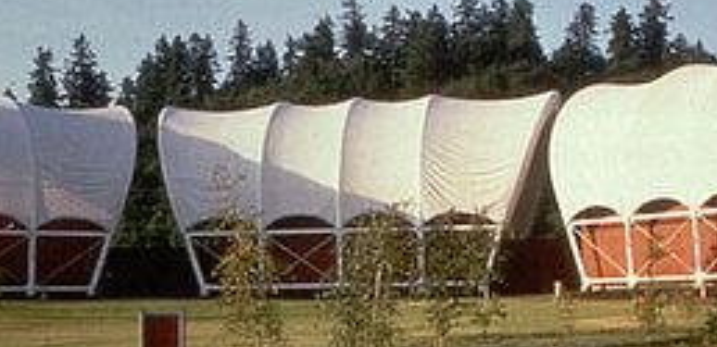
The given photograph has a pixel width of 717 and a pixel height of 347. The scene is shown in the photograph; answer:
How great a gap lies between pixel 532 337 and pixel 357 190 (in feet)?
60.2

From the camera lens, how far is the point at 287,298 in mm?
43683

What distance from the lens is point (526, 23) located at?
149 feet

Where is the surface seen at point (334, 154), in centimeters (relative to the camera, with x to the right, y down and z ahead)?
(-81, -67, 5313)

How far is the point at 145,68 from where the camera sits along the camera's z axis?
53.1 m

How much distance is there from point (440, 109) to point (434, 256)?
890 inches

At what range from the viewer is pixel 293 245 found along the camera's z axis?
47.1 metres

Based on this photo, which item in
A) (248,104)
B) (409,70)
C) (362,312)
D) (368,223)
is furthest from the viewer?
(248,104)

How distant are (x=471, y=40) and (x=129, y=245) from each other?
12.5 metres

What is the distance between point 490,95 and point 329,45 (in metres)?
6.14

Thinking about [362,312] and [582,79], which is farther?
[582,79]

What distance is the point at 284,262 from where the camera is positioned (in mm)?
44834

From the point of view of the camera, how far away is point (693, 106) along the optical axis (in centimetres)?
4871

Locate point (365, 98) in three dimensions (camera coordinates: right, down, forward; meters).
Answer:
(0.25, -2.62, 53.74)

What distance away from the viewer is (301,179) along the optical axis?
170ft

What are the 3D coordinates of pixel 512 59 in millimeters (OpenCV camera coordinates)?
(5110, -3771, 50735)

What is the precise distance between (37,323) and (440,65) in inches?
678

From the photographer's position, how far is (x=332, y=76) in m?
51.8

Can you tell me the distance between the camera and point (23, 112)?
148ft

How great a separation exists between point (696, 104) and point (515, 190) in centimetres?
699

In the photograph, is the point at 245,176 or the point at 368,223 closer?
the point at 368,223

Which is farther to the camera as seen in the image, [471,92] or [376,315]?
[471,92]

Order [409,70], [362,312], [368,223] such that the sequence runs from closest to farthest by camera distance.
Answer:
[362,312] → [368,223] → [409,70]
